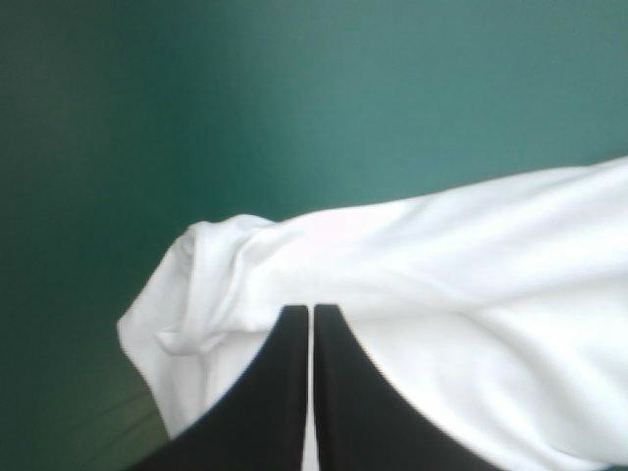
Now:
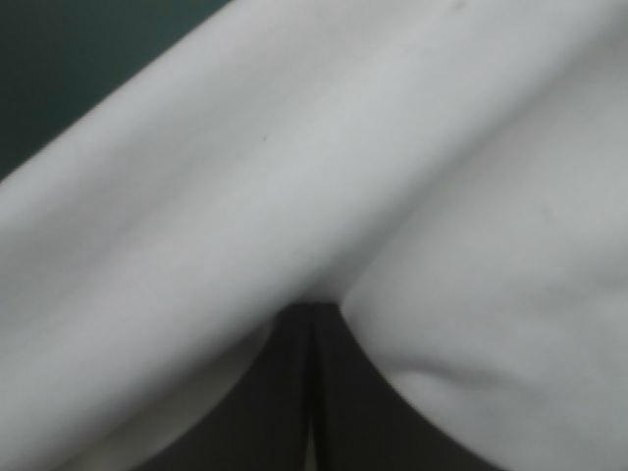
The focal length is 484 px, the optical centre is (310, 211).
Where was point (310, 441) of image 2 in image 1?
on the gripper
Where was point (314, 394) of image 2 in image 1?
on the gripper
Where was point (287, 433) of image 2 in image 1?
on the gripper
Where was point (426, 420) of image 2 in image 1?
on the gripper
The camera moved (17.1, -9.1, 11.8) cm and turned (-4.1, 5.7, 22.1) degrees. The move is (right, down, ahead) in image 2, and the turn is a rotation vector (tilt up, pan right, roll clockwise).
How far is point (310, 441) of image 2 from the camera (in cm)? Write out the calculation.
Match in image 1: it moves with the camera, so can't triangulate
Estimated depth ≈ 10.6 cm
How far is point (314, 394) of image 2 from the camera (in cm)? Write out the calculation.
Match in image 1: it moves with the camera, so can't triangulate
Estimated depth ≈ 10.0 cm
